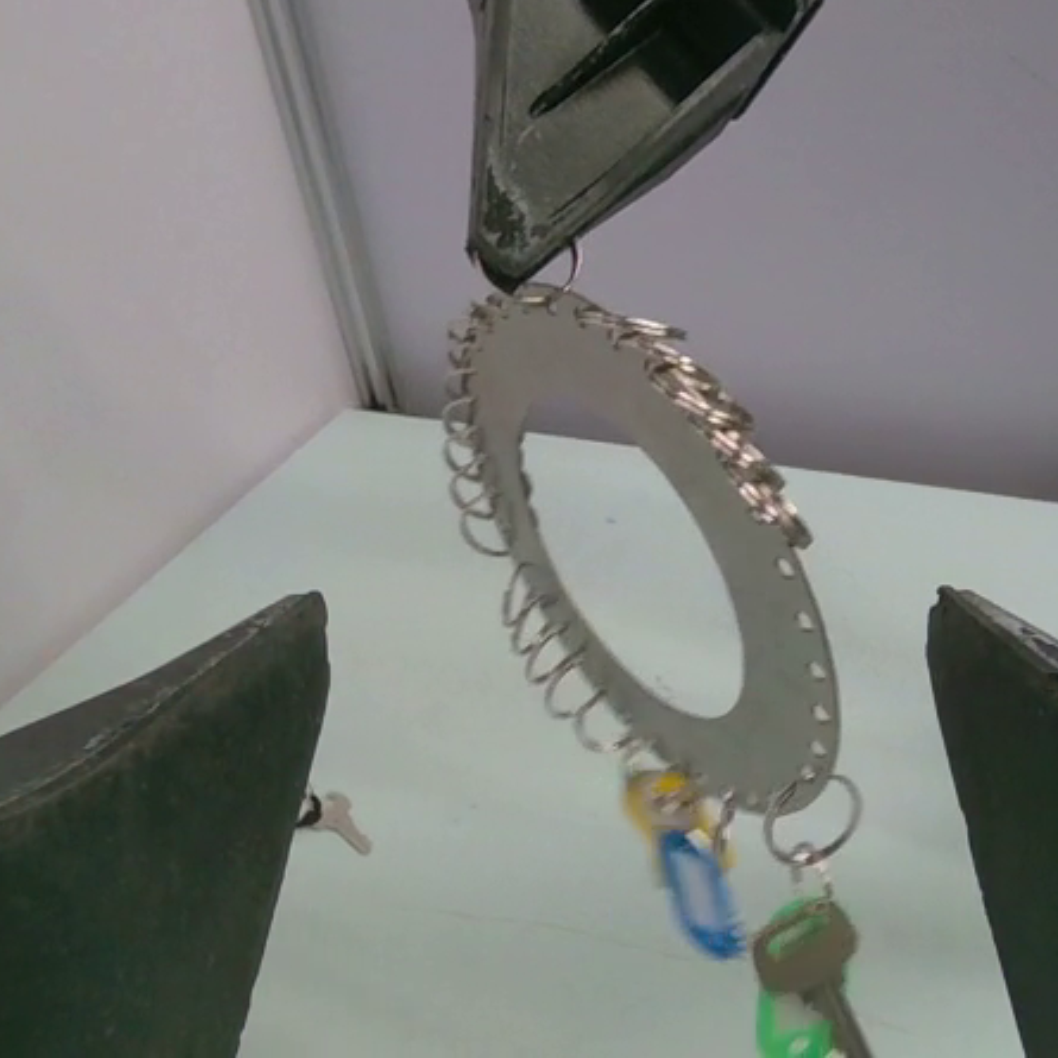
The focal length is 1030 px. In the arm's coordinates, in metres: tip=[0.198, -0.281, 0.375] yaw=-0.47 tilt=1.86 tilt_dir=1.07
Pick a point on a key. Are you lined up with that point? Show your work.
Key: pixel (804, 945)
Going straight down, the gripper lands: below the image
Offset right in the image ≈ 0.026 m
Offset up in the image ≈ 0.023 m
Image right, in the arm's axes = (cos(yaw), sin(yaw)) = (cos(-0.47), sin(-0.47)) = (0.892, -0.453)
Image up, in the arm's axes = (-sin(yaw), cos(yaw)) = (0.453, 0.892)
Move = offset right × image right + offset up × image up = 0.026 × (0.892, -0.453) + 0.023 × (0.453, 0.892) = (0.034, 0.009) m
Goal = tip + move = (0.198, -0.281) + (0.034, 0.009) = (0.232, -0.272) m
Distance to move = √(0.034² + 0.009²) = 0.035 m
Lined up (within 0.02 m)? 0.035 ≥ 0.02, so no
